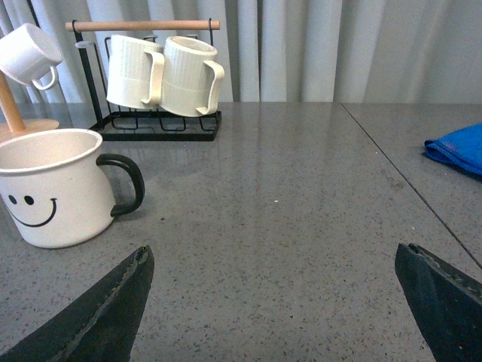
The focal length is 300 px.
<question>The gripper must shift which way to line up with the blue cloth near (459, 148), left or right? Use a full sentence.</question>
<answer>The blue cloth near (459, 148) is positioned to the gripper's right.</answer>
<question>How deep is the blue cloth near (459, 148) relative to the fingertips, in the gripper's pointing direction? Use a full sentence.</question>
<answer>The remaining forward travel before the fingers are even with the blue cloth near (459, 148) is 30.6 centimeters.</answer>
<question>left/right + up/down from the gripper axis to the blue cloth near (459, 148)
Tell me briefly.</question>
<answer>The gripper should go 29.3 centimeters right and 9.3 centimeters down.</answer>
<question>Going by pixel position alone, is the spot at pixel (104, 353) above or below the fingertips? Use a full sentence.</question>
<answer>The spot at pixel (104, 353) appears below the fingertips in the camera image.</answer>
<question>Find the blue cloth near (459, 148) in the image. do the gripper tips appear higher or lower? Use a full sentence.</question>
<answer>The gripper tips are lower in the image.</answer>
